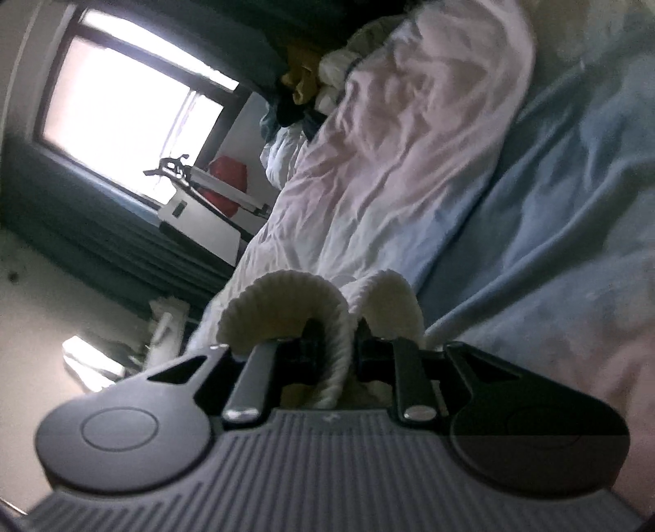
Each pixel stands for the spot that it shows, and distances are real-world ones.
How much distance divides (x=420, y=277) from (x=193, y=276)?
1806 millimetres

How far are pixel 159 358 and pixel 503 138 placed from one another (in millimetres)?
1746

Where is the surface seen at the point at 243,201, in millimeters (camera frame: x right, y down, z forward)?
(-410, -268, 1321)

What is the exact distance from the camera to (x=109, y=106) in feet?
4.513

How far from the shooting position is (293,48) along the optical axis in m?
1.025

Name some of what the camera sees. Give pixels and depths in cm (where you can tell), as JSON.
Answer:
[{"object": "blue sheet", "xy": [532, 246], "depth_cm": 15.3}, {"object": "ribbed waistband", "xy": [328, 311]}]

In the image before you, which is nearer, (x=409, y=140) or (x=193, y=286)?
(x=409, y=140)

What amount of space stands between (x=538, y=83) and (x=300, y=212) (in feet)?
1.160

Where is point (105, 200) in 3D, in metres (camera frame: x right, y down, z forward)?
(-1.443, -0.382, 1.499)

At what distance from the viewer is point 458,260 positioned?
0.198 metres

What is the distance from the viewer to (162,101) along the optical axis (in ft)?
4.741

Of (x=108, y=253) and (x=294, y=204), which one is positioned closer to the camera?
(x=294, y=204)

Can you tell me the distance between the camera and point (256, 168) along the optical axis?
1.526 metres

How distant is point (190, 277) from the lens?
175.7cm

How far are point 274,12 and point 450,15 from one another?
1176 millimetres

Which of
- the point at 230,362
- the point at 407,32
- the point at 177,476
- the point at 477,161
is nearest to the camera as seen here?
the point at 177,476

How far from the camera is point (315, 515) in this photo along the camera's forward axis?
0.109ft

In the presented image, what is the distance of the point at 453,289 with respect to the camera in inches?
7.58
